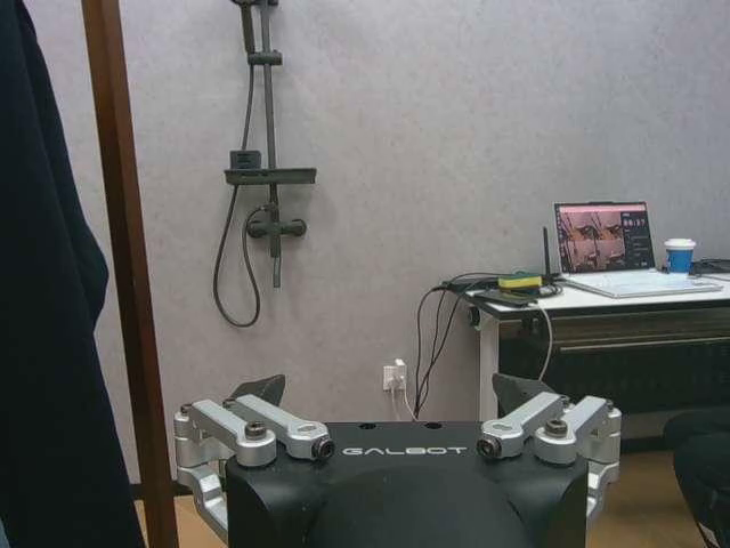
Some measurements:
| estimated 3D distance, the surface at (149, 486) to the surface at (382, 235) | 3 feet |
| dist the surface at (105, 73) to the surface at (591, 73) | 5 feet |
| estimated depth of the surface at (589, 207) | 5 feet |
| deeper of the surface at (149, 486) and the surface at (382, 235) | the surface at (382, 235) |
